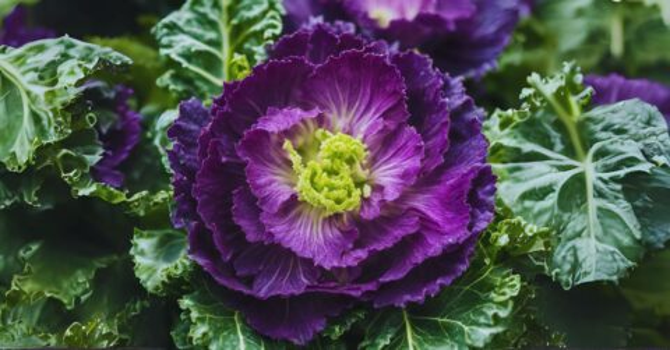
Determine whether the center of the kale rosette located at x=331, y=172 is wider than 4 in.

Nope.

Could a parallel gripper set to 3.4 in close around the purple kale rosette located at x=331, y=180?

Nope.

depth from camera for the purple kale rosette located at x=331, y=180
(in inches)

38 in.

